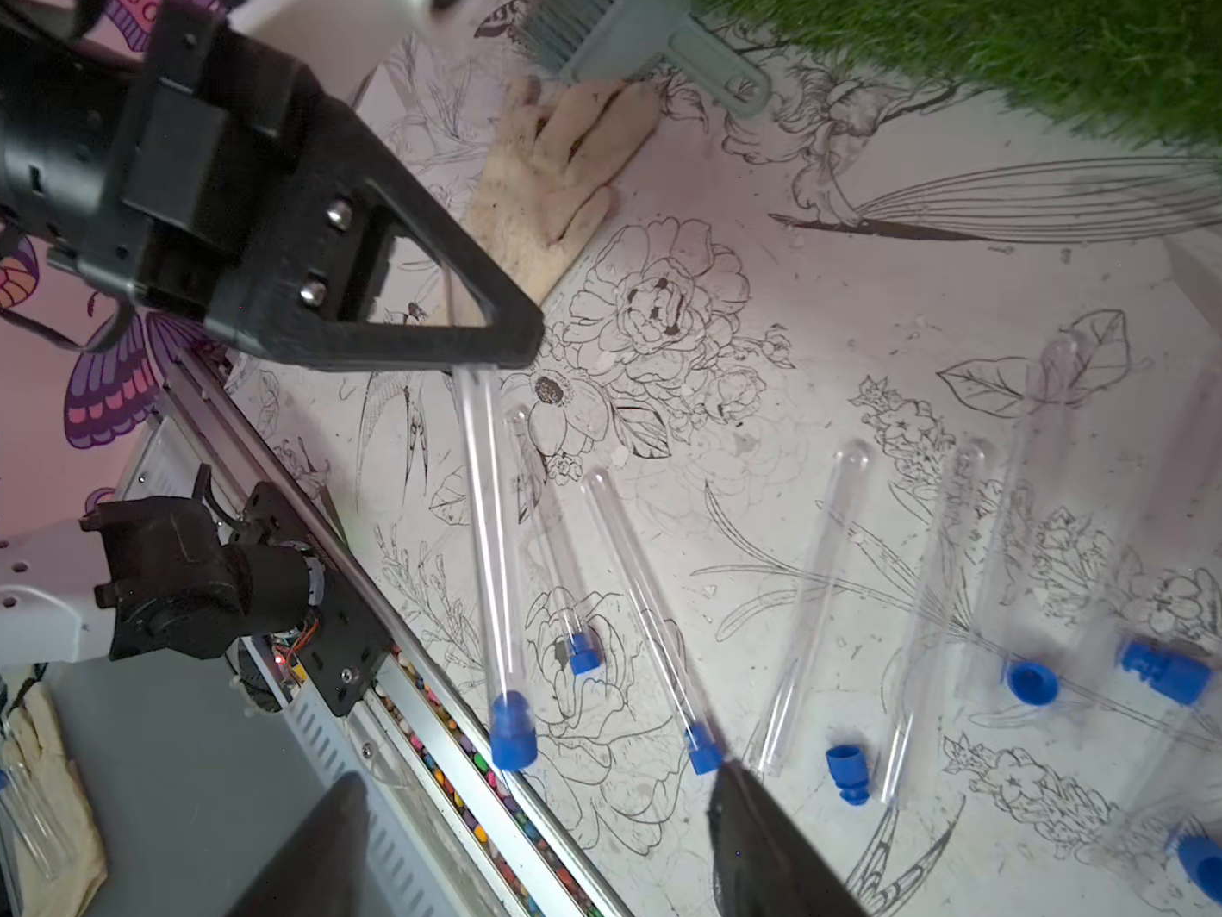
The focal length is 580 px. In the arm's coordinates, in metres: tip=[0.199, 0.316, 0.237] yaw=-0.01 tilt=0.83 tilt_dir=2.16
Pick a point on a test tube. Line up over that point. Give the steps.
Test tube: at (651, 609)
Spot straight below the gripper: (786, 671)
Error right in the picture ≈ -0.068 m
Error up in the picture ≈ 0.026 m
Picture right, in the arm's axes = (cos(yaw), sin(yaw)) = (cos(-0.01), sin(-0.01)) = (1.000, -0.010)
Picture up, in the arm's axes = (-sin(yaw), cos(yaw)) = (0.010, 1.000)
Move = error right × picture right + error up × picture up = -0.068 × (1.000, -0.010) + 0.026 × (0.010, 1.000) = (-0.068, 0.027) m
New position = tip + move = (0.199, 0.316) + (-0.068, 0.027) = (0.131, 0.343) m
Length of the move = √((-0.068)² + 0.027²) = 0.073 m
Lined up before the move (within 0.02 m)? 0.073 ≥ 0.02, so no
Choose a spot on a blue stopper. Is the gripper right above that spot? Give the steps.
Blue stopper: at (1219, 871)
Spot straight below the gripper: (786, 671)
Error right in the picture ≈ 0.134 m
Error up in the picture ≈ -0.051 m
Picture right, in the arm's axes = (cos(yaw), sin(yaw)) = (cos(-0.01), sin(-0.01)) = (1.000, -0.010)
Picture up, in the arm's axes = (-sin(yaw), cos(yaw)) = (0.010, 1.000)
Move = error right × picture right + error up × picture up = 0.134 × (1.000, -0.010) + (-0.051) × (0.010, 1.000) = (0.133, -0.052) m
New position = tip + move = (0.199, 0.316) + (0.133, -0.052) = (0.332, 0.264) m
Length of the move = √(0.133² + (-0.052)²) = 0.143 m
Lined up (within 0.02 m)? 0.143 ≥ 0.02, so no
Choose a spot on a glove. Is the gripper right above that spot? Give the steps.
Glove: at (564, 146)
Spot straight below the gripper: (786, 671)
Error right in the picture ≈ -0.111 m
Error up in the picture ≈ 0.299 m
Picture right, in the arm's axes = (cos(yaw), sin(yaw)) = (cos(-0.01), sin(-0.01)) = (1.000, -0.010)
Picture up, in the arm's axes = (-sin(yaw), cos(yaw)) = (0.010, 1.000)
Move = error right × picture right + error up × picture up = -0.111 × (1.000, -0.010) + 0.299 × (0.010, 1.000) = (-0.108, 0.300) m
New position = tip + move = (0.199, 0.316) + (-0.108, 0.300) = (0.091, 0.616) m
Length of the move = √((-0.108)² + 0.300²) = 0.319 m
Lined up (within 0.02 m)? 0.319 ≥ 0.02, so no
